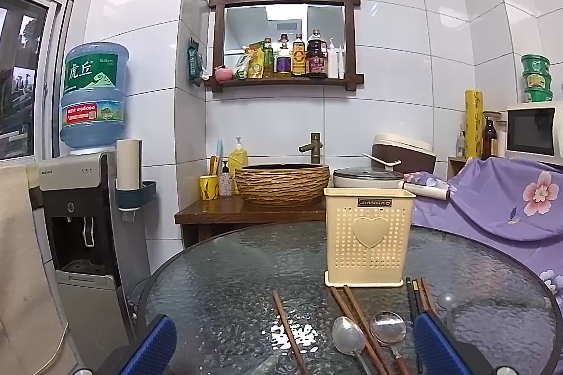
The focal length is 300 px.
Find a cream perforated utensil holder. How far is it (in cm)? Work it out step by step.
Position in the image: (368, 223)
Edges: (327, 237), (408, 237)
Span in the image = 408 - 327 = 81 px
True span ~ 13.2 cm
Distance from the camera = focal length * true span / span in the image = 300 * 13.2 / 81 = 48.9 cm
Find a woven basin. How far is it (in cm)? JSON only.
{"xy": [282, 184], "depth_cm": 105.2}
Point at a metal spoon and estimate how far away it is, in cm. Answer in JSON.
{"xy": [349, 338], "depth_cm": 32.5}
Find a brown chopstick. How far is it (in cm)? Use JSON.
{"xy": [276, 299], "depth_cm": 44.8}
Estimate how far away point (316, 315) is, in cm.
40.6
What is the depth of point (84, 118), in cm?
76.3
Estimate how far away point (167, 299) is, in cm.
44.3
